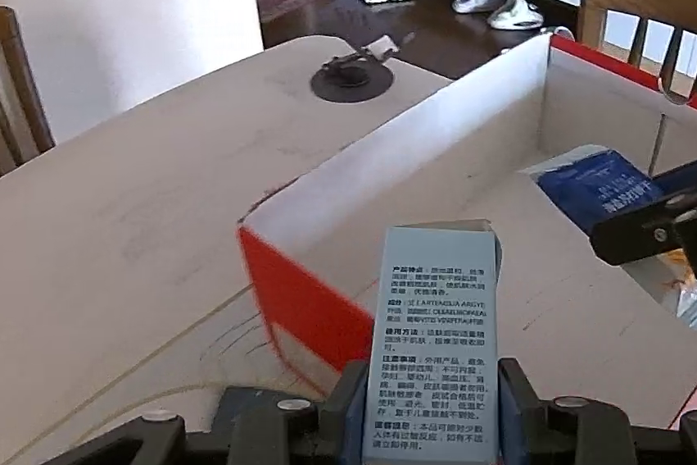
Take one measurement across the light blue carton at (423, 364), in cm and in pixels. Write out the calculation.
Actual size ≈ 2.8 cm
Edges: (370, 364), (497, 365)
Apparent size = √((497 - 370)² + (365 - 364)²) = 127 px
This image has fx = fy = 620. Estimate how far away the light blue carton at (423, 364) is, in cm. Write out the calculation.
Distance = focal length × actual size / apparent size = 620 × 2.8 / 127 = 13.7 cm
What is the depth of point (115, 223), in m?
0.443
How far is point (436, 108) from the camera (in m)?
0.371
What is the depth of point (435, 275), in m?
0.150
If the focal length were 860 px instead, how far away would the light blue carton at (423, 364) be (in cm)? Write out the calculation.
Distance = focal length × actual size / apparent size = 860 × 2.8 / 127 = 19.0 cm
